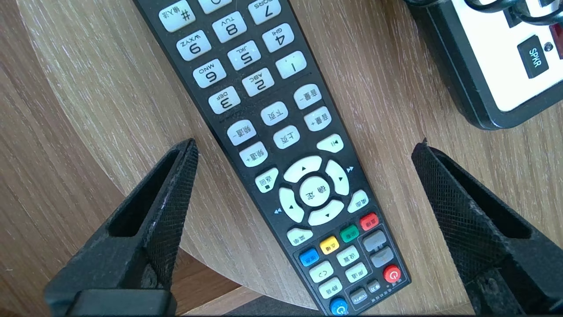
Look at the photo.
> How far do you reckon the surface at (305, 109) is from the surface at (372, 164), in millimetres? Number only.
54
> Tell me how far into the scene the surface at (372, 164) sits, measured from the camera. I need it in millimetres. Number only.
145
> depth from camera for the surface at (337, 143)
I need it in millimetres. Number only.
119
> does the surface at (338, 148) sit further than 80 millimetres away from the lens
Return a boolean.
True
> Where along the depth axis is the surface at (179, 55), counting from the camera, in millimetres? Number only.
100
> From where this photo was taken, how far away is the surface at (290, 176), in millimetres? Number only.
118
> How far away does the surface at (186, 100) sit from the point where this was shot, in millimetres? Number only.
123
> Work out how far the surface at (179, 55) is from the surface at (337, 143). I need it in millimetres. Number only.
69
